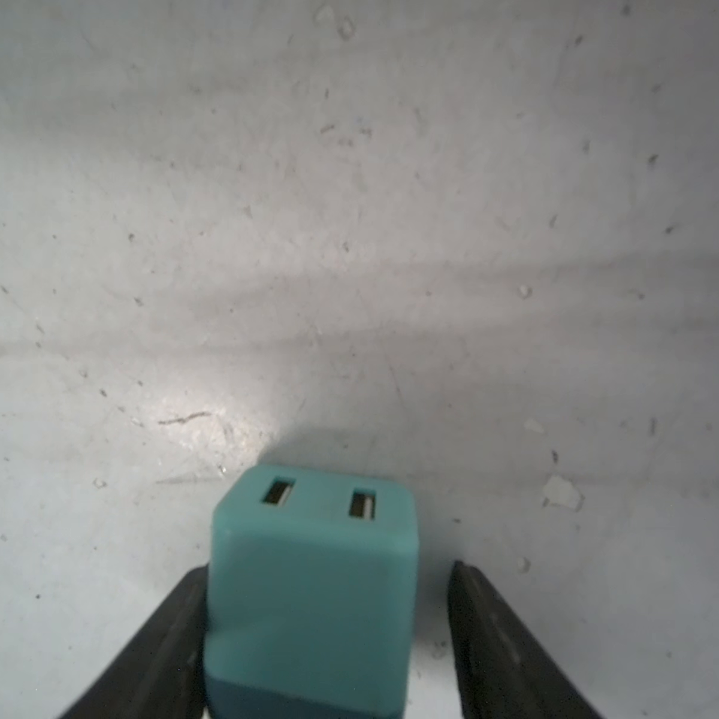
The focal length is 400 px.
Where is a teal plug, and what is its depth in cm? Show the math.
Position in the image: (310, 597)
Endpoints: (207, 590), (414, 602)
Size in the image = sqrt((414 - 207)^2 + (602 - 590)^2) = 207 px
True size: about 3.8 cm
Distance = focal length * true size / size in the image = 400 * 3.8 / 207 = 7.3 cm
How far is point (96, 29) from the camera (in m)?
0.087
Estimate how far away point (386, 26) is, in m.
0.078
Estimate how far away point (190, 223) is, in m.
0.091
